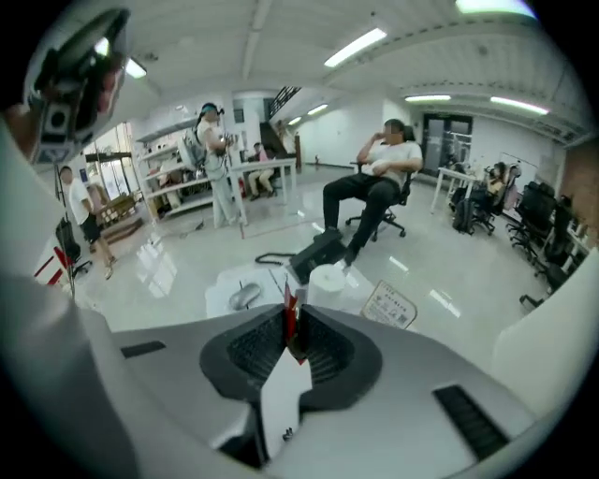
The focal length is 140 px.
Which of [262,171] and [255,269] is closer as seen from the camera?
[255,269]

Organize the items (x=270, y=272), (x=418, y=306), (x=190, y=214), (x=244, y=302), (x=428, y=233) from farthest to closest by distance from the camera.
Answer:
1. (x=190, y=214)
2. (x=428, y=233)
3. (x=418, y=306)
4. (x=270, y=272)
5. (x=244, y=302)

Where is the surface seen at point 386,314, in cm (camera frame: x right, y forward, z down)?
(22.3, 29.7, 19.9)

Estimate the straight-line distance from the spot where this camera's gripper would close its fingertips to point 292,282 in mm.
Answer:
364

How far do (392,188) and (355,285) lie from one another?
98.6cm

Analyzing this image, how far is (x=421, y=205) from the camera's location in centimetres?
218.9

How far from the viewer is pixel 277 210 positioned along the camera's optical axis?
235.3 cm

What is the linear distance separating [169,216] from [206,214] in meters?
1.295

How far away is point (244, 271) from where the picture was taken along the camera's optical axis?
537 mm

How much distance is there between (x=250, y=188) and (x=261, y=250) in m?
2.268

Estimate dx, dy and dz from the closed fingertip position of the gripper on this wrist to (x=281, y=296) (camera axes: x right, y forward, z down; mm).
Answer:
(-46, 323, 138)

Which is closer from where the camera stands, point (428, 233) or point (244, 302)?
point (244, 302)

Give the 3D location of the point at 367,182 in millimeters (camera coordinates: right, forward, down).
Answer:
(664, 1227, -512)

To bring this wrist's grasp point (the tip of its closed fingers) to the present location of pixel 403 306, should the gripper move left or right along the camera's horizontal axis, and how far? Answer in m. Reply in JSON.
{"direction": "right", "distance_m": 0.252}

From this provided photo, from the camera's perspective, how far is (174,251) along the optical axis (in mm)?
1508

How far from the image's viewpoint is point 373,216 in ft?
3.255

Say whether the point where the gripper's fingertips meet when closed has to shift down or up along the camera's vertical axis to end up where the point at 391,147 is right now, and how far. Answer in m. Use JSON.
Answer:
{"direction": "up", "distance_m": 0.963}

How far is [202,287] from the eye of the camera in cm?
104.7

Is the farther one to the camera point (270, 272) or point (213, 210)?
point (213, 210)

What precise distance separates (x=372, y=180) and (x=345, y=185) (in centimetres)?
26.7

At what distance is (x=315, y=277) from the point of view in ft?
1.191

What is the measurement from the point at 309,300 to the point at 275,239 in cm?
128.3

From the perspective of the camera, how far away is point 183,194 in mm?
3119

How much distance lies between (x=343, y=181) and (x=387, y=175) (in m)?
0.419

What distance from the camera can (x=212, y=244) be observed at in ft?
5.195

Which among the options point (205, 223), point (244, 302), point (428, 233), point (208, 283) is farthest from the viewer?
point (205, 223)

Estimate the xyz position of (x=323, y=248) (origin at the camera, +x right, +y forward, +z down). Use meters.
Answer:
(0.091, 0.500, 0.043)
